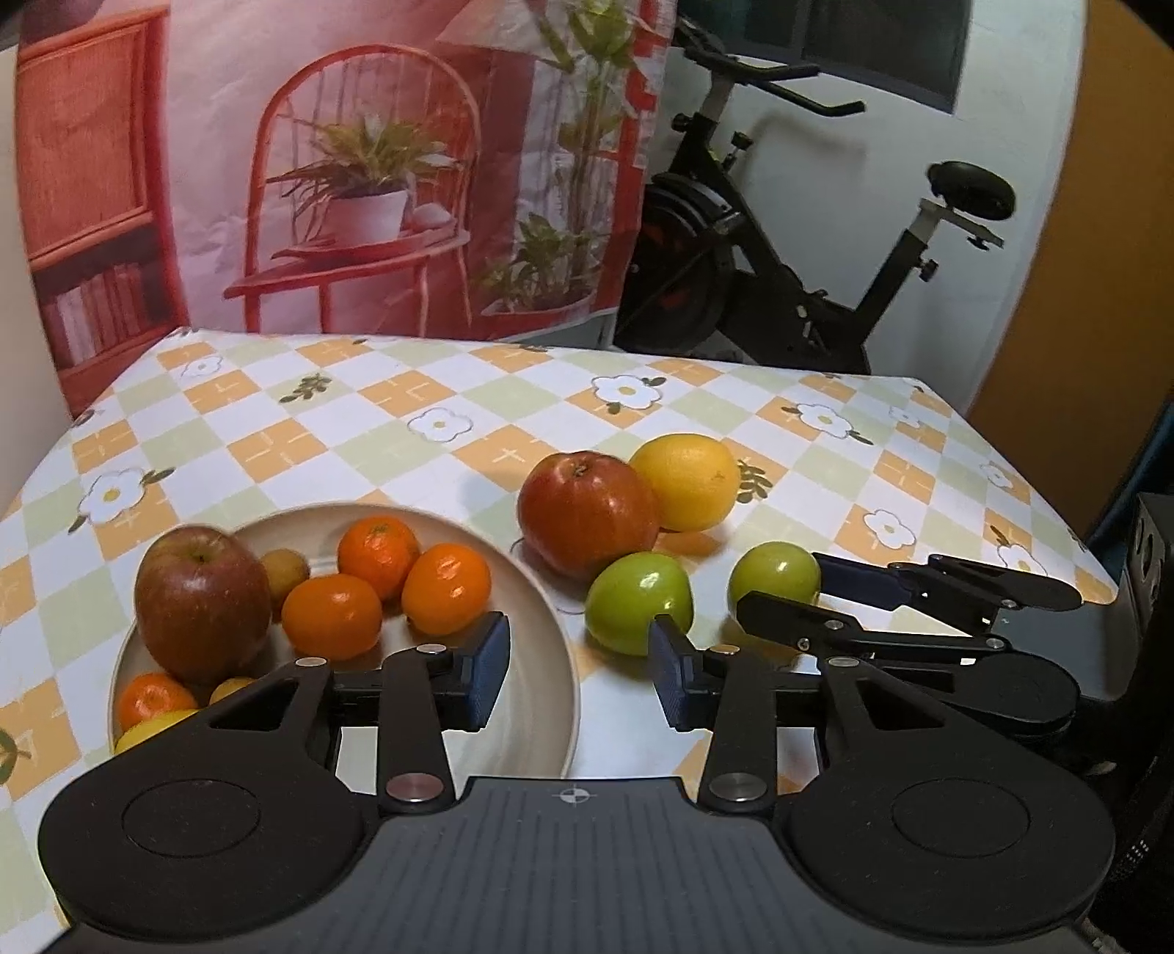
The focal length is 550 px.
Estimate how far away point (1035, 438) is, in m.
0.658
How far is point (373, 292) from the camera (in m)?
0.827
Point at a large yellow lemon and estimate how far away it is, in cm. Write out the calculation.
Pixel: (690, 472)
Edge pixels: (669, 434), (715, 525)
Apparent size = √((715 - 669)² + (525 - 434)²) = 102 px
Real size ≈ 5.5 cm
Depth = focal length × real size / apparent size = 550 × 5.5 / 102 = 29.7 cm
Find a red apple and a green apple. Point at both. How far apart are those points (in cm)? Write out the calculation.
Red apple: pixel (588, 511), depth ≈ 24.7 cm
Green apple: pixel (642, 588), depth ≈ 22.5 cm
Offset in the image plane ≈ 3.8 cm
Depth offset = 24.7 - 22.5 = 2.2 cm
Total distance = √(offset in the image plane² + depth offset²) = √(3.8² + 2.2²) = 4.4 cm
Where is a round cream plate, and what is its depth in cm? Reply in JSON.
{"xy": [527, 740], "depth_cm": 19.7}
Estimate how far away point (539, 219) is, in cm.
101.3
